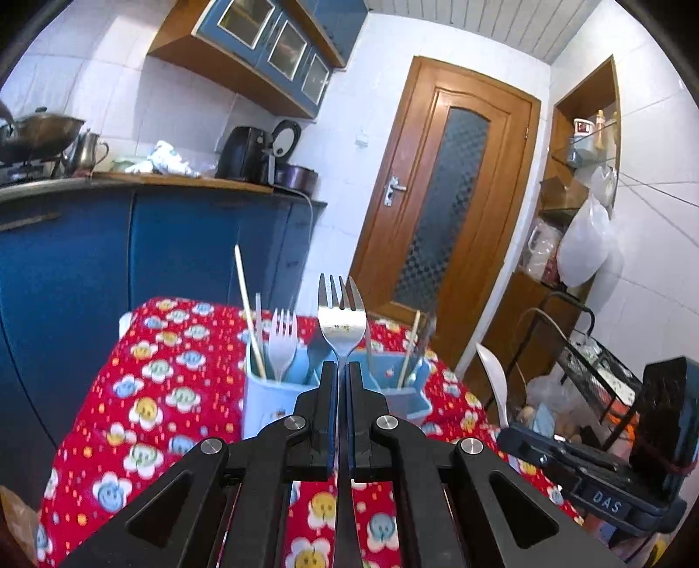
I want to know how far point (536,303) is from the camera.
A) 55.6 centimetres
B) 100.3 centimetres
B) 100.3 centimetres
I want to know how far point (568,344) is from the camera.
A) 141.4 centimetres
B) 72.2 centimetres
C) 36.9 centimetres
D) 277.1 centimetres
C) 36.9 centimetres
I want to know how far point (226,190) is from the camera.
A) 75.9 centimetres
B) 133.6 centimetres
A) 75.9 centimetres
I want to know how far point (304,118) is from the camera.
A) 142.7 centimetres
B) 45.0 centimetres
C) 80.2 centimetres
A) 142.7 centimetres
